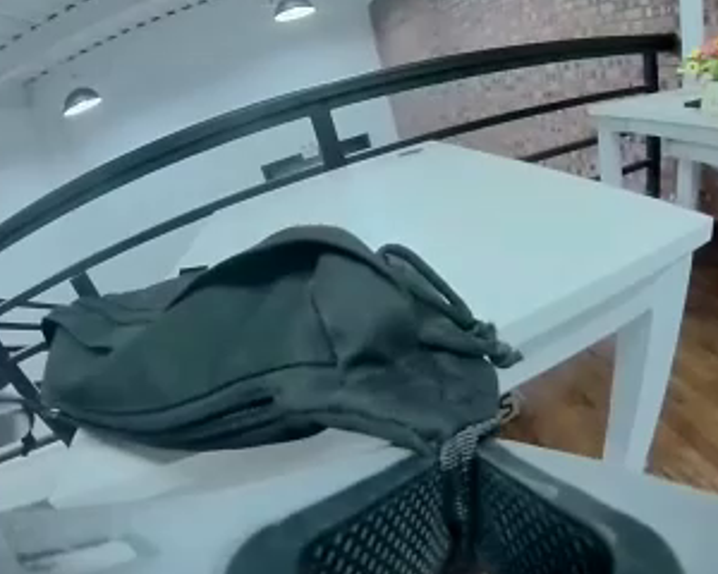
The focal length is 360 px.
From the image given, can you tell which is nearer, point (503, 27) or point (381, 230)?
point (381, 230)

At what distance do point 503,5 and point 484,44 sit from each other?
1.557 feet

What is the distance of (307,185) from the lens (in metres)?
0.875

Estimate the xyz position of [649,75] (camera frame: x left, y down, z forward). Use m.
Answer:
(-1.205, -0.931, 1.067)

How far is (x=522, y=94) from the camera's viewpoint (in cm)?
235.2

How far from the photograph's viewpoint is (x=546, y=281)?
25.5 centimetres

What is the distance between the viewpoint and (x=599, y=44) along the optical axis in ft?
3.238

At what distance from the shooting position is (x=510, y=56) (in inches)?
38.69

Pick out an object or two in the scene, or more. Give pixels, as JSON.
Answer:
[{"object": "thin strap", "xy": [460, 446]}]

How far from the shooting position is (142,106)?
5019mm

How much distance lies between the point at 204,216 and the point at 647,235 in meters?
1.181

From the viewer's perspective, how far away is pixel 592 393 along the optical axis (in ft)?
3.233

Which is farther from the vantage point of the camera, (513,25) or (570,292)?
(513,25)

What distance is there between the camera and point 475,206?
0.434 m

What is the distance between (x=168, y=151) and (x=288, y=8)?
4.179 meters

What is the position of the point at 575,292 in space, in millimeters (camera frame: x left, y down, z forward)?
(-157, 7, 233)

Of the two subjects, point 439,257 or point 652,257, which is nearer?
point 652,257

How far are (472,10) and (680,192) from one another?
2501 mm
